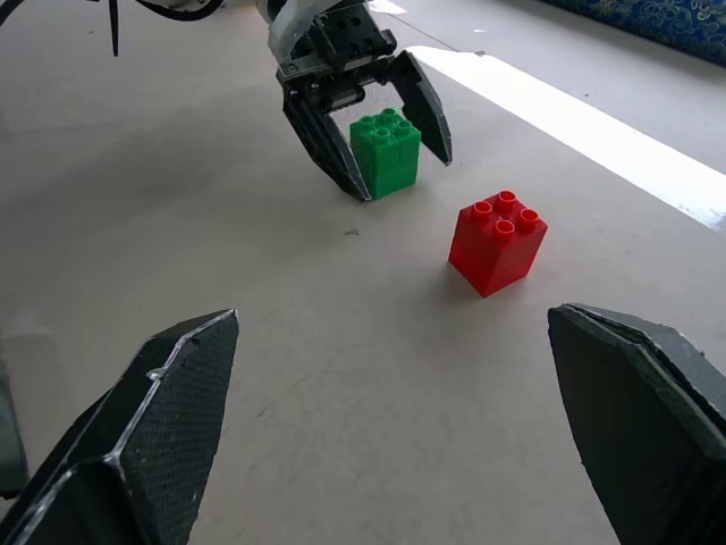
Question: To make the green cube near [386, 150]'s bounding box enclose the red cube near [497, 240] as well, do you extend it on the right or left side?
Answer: Right.

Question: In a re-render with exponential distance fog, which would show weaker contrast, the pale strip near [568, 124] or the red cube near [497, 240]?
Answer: The pale strip.

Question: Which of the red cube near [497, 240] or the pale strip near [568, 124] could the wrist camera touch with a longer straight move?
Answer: The pale strip.

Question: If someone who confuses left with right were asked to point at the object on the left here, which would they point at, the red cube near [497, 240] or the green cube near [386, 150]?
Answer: The red cube.

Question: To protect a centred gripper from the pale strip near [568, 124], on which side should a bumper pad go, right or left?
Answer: Right.

